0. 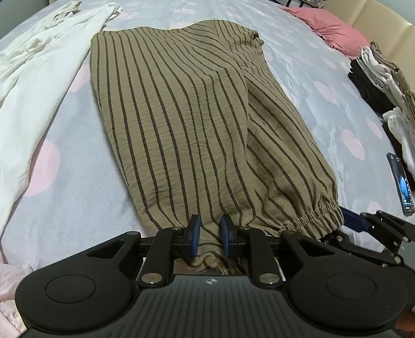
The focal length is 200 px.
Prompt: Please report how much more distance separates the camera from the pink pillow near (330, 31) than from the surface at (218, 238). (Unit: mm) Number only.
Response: 612

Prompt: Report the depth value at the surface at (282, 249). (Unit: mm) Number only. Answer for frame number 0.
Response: 81

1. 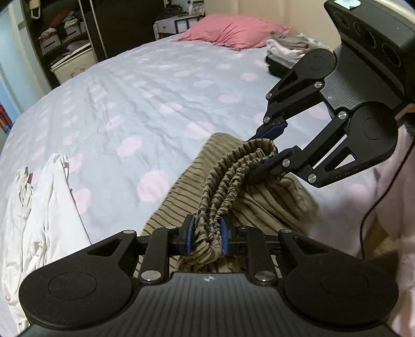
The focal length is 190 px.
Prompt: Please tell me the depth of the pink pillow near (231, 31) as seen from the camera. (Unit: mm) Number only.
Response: 897

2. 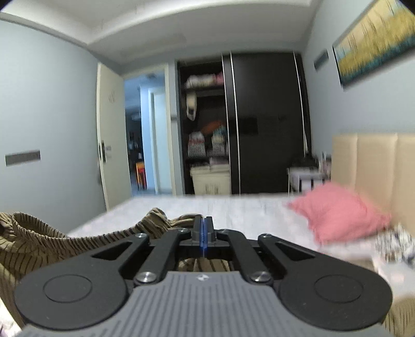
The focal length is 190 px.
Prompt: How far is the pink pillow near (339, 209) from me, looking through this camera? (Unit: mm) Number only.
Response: 834

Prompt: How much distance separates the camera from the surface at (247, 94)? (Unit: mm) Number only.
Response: 2375

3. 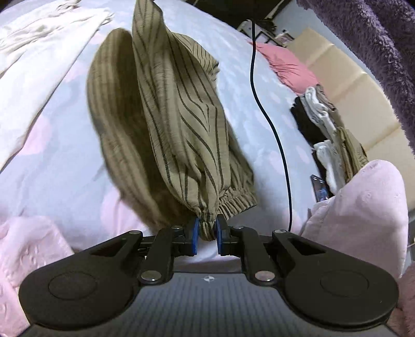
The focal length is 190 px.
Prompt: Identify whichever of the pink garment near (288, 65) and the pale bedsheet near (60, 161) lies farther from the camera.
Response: pink garment

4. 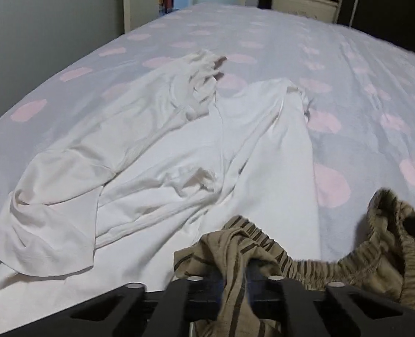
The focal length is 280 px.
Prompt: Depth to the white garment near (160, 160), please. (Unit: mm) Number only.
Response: 270

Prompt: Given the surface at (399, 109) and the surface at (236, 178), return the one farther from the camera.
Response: surface at (399, 109)

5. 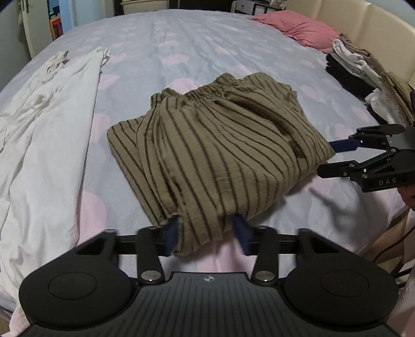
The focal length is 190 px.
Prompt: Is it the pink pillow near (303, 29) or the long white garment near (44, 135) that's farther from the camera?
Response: pink pillow

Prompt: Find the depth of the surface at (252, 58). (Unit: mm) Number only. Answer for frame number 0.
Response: 288

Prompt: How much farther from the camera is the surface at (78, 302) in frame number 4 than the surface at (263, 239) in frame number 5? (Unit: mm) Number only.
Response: 83

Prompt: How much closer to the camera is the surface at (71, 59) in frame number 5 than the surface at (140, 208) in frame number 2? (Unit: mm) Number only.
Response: 1096

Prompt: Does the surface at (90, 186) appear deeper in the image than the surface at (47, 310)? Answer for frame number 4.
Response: Yes

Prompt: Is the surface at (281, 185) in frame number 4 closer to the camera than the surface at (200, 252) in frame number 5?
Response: No

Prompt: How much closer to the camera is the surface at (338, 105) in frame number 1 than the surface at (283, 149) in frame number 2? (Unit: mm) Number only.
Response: 2287

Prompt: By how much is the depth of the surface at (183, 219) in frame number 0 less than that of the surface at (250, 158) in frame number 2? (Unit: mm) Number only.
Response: 2355

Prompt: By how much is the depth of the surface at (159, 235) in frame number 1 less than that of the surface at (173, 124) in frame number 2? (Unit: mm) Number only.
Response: 2507

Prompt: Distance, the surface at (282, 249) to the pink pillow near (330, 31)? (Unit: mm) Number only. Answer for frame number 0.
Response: 1238

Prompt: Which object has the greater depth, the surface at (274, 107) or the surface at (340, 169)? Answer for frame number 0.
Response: surface at (340, 169)

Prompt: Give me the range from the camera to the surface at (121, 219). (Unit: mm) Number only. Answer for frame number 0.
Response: 155

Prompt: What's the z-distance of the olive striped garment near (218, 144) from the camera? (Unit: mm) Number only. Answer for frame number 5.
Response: 178

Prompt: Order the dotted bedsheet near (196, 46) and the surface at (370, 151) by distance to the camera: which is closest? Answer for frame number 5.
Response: surface at (370, 151)

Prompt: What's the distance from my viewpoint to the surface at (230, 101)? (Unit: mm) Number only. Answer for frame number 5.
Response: 227

